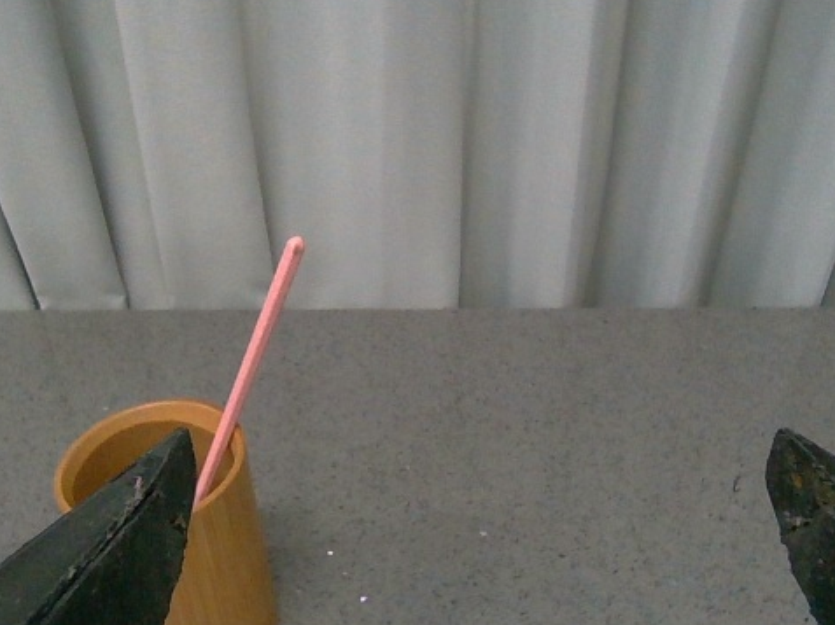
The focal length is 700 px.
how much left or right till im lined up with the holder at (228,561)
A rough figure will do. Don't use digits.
nine centimetres to the left
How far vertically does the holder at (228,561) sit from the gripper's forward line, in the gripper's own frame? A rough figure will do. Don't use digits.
nineteen centimetres down
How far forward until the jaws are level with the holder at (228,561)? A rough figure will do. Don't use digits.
thirteen centimetres
